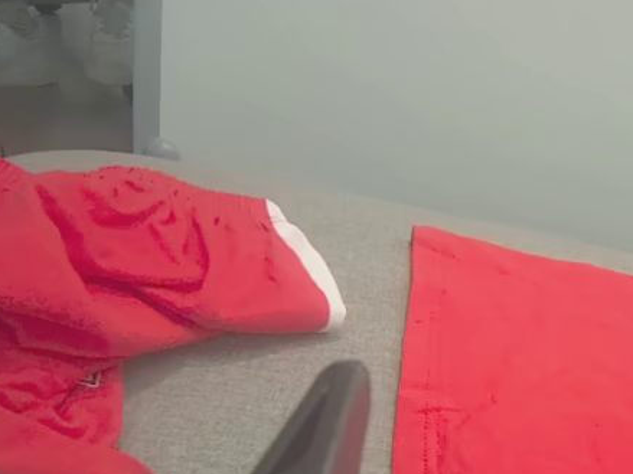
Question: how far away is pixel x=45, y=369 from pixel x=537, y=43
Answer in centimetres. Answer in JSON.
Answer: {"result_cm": 59.3}

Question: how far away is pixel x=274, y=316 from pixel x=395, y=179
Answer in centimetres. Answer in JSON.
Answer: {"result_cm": 51.9}

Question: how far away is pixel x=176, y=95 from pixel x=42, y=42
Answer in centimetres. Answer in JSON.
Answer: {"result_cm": 99.3}

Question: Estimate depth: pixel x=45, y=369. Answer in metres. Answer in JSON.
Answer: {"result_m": 0.269}

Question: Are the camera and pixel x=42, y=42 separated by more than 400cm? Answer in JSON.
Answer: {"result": false}

